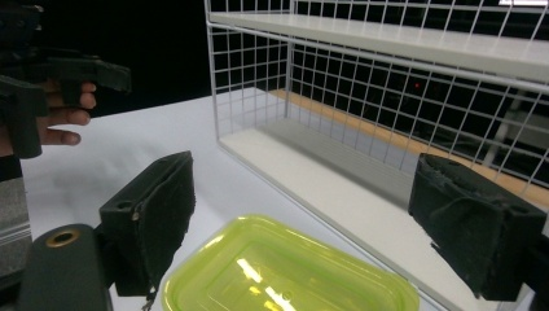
I want to know how far the spot at pixel column 328, row 188 is from the camera.
[A] 36 centimeters
[B] 18 centimeters
Answer: A
Depth difference? the spot at pixel column 310, row 217 vs. the spot at pixel column 435, row 165.
[A] 11 centimeters
[B] 7 centimeters
[C] 17 centimeters
[D] 25 centimeters
Answer: D
I'm wondering how far the spot at pixel column 150, row 118 is from the spot at pixel column 320, row 160.
[A] 18 centimeters
[B] 36 centimeters
[C] 69 centimeters
Answer: B
Check which of the spot at pixel column 382, row 134 and the spot at pixel column 165, row 242 is farther from the camera.
[A] the spot at pixel column 165, row 242
[B] the spot at pixel column 382, row 134
Answer: B
Guess how far the spot at pixel column 150, row 118 is from the lens.
[A] 56 centimeters
[B] 27 centimeters
Answer: A
The spot at pixel column 320, row 160 is how far from the camera?
[A] 23 centimeters
[B] 13 centimeters
[C] 74 centimeters
[D] 42 centimeters
Answer: D
